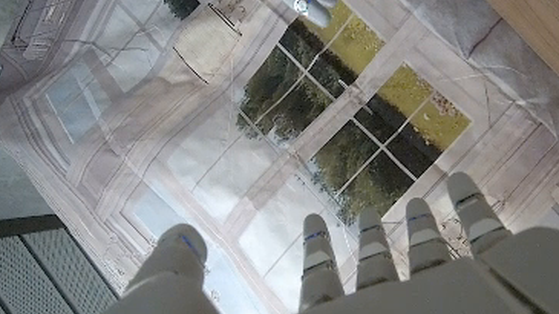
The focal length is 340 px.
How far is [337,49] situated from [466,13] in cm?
21.5

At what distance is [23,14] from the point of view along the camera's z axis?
35.77 inches

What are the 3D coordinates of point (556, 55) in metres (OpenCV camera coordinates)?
(0.404, -0.136, 0.466)

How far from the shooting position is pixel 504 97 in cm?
50.6

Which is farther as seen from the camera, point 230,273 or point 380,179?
point 230,273

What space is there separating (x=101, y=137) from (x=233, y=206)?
323 mm

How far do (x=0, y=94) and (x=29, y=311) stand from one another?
0.783m

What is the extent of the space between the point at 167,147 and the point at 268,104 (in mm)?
201

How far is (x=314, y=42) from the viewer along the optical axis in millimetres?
629

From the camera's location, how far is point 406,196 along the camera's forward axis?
1.667 ft

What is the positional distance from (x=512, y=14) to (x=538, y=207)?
0.270 meters

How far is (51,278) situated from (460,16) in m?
1.631

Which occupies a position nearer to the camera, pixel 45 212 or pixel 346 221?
pixel 346 221

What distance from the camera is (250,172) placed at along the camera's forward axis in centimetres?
59.3

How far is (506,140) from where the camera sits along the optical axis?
492mm

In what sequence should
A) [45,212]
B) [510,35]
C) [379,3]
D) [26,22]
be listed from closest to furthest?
[510,35]
[379,3]
[26,22]
[45,212]

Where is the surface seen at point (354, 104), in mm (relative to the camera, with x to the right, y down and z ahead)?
(130, -80, 582)

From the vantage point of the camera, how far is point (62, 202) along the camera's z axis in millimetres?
776

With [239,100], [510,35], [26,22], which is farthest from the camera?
[26,22]

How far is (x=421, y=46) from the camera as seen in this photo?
1.858 feet

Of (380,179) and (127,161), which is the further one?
(127,161)

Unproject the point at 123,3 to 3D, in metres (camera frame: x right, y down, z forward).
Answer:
(-0.324, -0.293, 0.823)

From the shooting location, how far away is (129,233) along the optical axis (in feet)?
2.309
